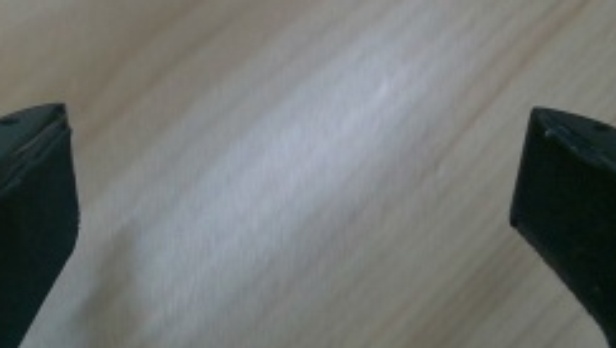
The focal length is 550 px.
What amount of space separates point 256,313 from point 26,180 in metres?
0.06

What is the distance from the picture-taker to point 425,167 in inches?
5.45

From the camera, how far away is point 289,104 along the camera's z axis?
0.14m

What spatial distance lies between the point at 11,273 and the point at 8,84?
0.08m

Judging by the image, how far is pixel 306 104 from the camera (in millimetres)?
141

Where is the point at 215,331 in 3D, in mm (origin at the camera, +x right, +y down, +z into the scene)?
(-20, 33, 116)

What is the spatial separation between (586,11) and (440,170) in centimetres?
7.3

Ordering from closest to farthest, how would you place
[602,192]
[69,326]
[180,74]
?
[602,192] < [69,326] < [180,74]

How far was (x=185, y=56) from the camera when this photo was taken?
0.14 meters

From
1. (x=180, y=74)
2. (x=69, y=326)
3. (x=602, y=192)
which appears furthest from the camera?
(x=180, y=74)

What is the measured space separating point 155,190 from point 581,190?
0.09m

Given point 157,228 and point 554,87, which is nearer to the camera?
point 157,228

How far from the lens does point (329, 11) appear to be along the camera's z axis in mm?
154

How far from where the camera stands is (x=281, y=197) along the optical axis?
0.13 metres

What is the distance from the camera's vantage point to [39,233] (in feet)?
0.27

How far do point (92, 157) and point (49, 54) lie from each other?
0.109 feet

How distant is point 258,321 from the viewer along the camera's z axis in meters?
0.12

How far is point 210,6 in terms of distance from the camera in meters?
0.15

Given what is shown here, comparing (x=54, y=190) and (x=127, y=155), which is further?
(x=127, y=155)

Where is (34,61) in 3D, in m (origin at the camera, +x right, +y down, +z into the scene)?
(-0.072, -0.029, 0.135)

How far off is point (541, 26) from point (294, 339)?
4.44 inches

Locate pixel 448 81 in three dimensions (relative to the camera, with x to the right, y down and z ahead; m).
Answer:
(0.037, -0.025, 0.149)

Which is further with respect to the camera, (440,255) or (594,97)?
(594,97)
